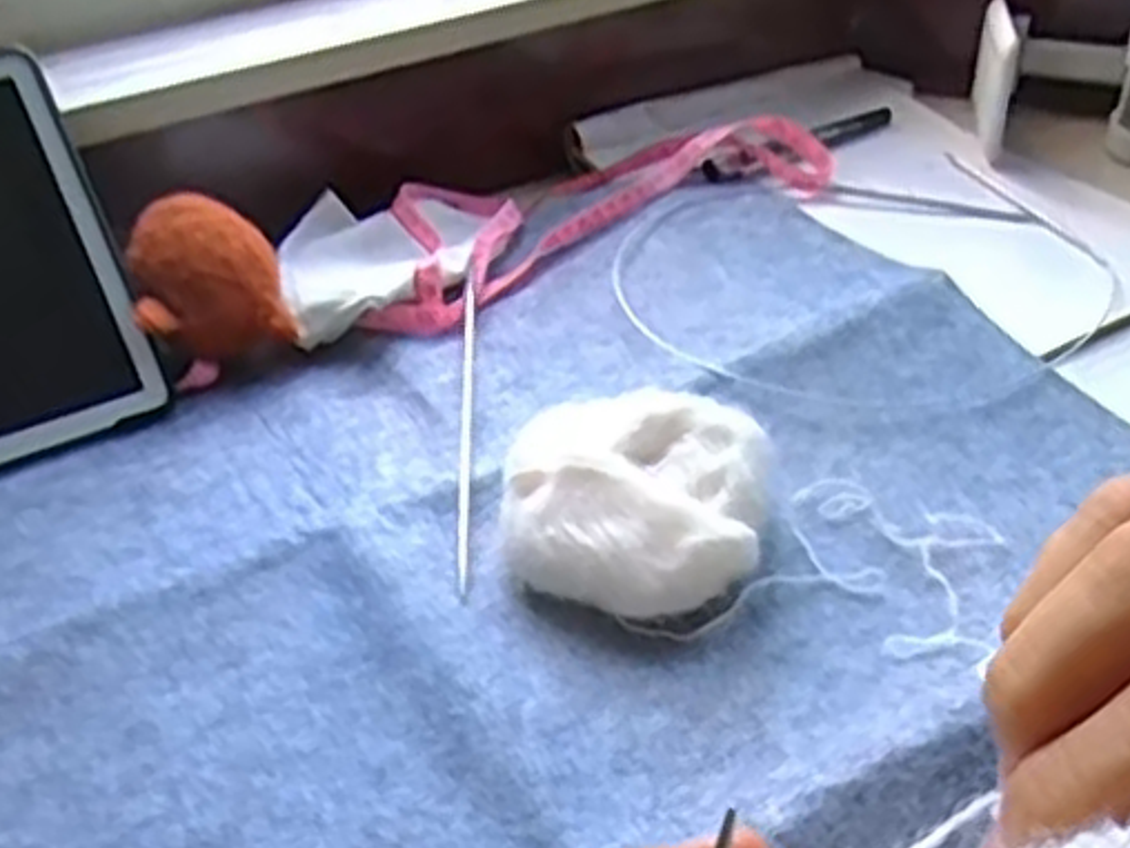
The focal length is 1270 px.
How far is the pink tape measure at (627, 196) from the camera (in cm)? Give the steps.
Opposite edges: (359, 326), (831, 152)
Real size ≈ 26.1 cm
Apparent size = √((831 - 359)² + (326 - 152)²) = 503 px
Depth = focal length · real size / apparent size = 1270 · 26.1 / 503 = 65.9 cm
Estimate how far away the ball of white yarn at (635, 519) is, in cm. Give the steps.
Opposite edges: (500, 505), (769, 505)
Real size ≈ 9.8 cm
Apparent size = 769 - 500 = 269 px
Depth = focal length · real size / apparent size = 1270 · 9.8 / 269 = 46.3 cm
